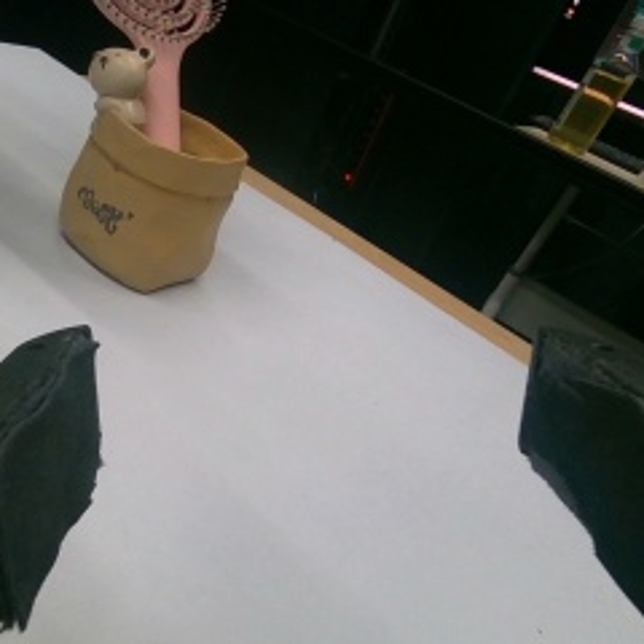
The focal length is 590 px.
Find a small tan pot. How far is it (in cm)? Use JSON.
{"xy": [148, 194], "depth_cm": 27.0}
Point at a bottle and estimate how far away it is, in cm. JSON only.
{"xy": [610, 76], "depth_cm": 107.0}
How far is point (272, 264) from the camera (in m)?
0.387
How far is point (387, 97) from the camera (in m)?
1.726
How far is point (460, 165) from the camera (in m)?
1.624
